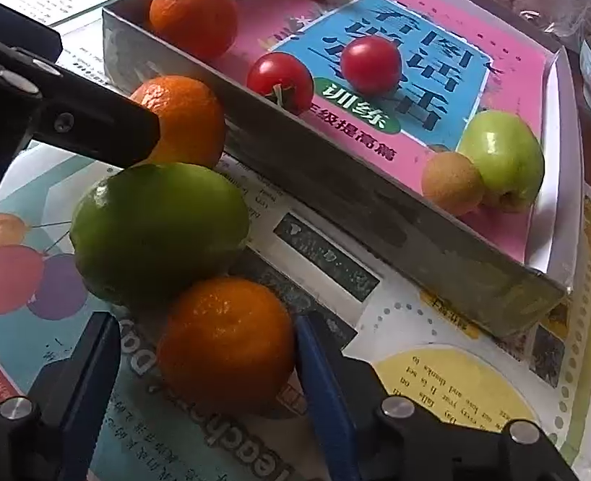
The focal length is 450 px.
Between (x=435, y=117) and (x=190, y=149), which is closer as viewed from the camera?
(x=190, y=149)

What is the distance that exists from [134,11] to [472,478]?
21.8 cm

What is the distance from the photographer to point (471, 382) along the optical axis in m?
0.154

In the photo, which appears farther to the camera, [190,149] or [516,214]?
[516,214]

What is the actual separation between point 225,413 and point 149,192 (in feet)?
0.209

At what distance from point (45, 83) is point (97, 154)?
2.9 cm

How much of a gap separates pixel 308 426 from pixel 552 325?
12.9 cm

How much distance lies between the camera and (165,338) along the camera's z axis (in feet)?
0.361

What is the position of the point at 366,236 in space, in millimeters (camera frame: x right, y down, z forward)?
(27, -1, 169)

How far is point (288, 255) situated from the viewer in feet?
0.540

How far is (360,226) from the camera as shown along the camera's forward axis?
0.167 meters

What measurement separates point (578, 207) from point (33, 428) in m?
0.206

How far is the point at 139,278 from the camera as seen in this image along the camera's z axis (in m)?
0.114

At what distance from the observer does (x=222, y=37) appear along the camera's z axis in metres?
0.185

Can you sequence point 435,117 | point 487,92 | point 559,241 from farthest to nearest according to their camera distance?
point 487,92 > point 435,117 > point 559,241

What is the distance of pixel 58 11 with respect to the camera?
0.224 metres

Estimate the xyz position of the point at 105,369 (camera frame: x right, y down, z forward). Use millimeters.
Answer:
(-44, 31, 96)

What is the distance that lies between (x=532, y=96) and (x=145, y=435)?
1.069 feet

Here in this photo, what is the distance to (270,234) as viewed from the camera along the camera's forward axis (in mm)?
168

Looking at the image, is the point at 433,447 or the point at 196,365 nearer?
the point at 433,447

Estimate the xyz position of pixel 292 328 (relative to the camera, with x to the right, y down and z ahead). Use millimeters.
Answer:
(0, 24, 120)

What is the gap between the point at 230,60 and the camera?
211 mm

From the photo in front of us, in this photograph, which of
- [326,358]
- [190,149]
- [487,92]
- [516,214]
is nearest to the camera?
[326,358]
